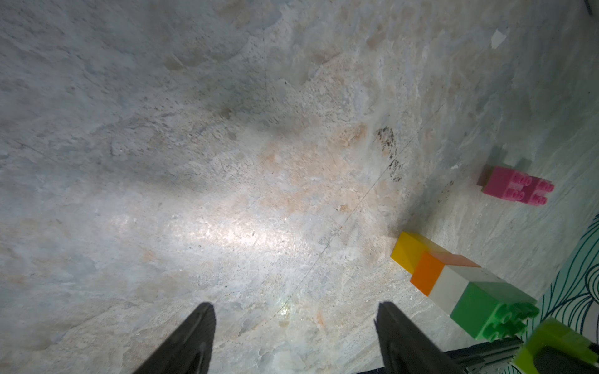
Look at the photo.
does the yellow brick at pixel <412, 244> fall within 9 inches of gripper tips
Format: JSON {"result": true}
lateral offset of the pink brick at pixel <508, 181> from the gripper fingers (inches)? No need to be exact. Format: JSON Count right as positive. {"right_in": 9}
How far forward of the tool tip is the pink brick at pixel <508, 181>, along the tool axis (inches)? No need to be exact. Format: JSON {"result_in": 6}
